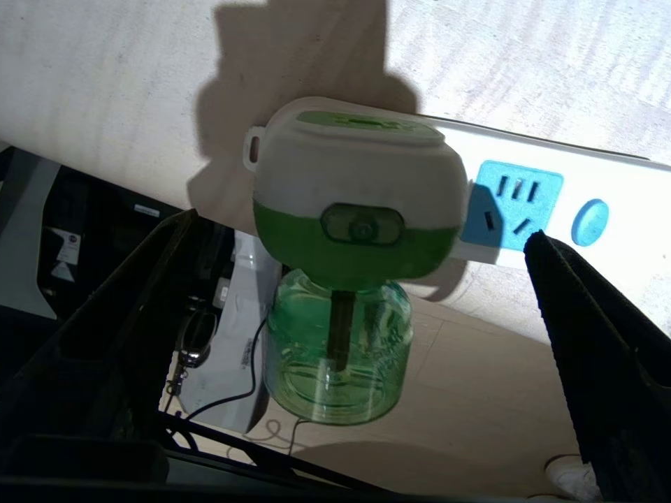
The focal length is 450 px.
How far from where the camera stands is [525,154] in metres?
0.167

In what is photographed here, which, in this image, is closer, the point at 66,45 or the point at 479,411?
the point at 66,45

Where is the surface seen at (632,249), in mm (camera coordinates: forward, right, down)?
(178, 118, -1)

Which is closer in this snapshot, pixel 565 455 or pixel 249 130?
pixel 249 130

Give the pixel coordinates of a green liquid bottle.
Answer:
(336,348)

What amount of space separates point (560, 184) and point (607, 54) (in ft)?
0.190

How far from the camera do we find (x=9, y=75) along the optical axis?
7.24 inches

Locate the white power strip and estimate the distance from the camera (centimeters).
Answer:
(606,189), 17.1 centimeters

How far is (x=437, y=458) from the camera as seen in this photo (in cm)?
121.7

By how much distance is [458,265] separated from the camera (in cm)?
21.4

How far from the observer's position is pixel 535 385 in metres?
1.098

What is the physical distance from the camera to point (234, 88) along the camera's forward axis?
184mm

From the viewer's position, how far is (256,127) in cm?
18.5

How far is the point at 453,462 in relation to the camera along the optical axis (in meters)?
1.220

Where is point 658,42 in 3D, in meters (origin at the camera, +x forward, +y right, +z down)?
(0.176, 0.127, -0.082)

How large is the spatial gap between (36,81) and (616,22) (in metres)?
0.237

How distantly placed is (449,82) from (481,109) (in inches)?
0.71
